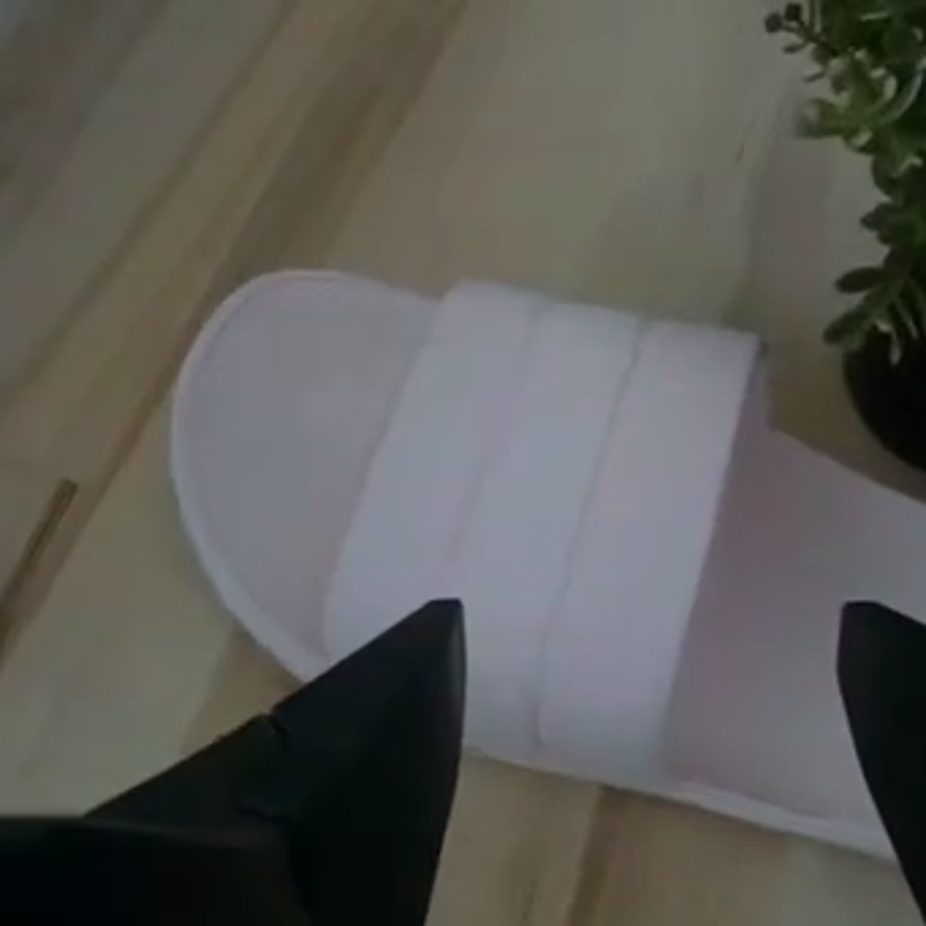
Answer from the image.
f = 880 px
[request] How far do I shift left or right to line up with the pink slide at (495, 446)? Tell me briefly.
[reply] Looks like 0.027 m to the left.
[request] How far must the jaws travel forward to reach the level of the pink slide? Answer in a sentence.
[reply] The pink slide is 0.076 m ahead.
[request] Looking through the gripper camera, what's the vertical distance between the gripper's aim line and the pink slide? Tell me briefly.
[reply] A correction of 0.004 m up.
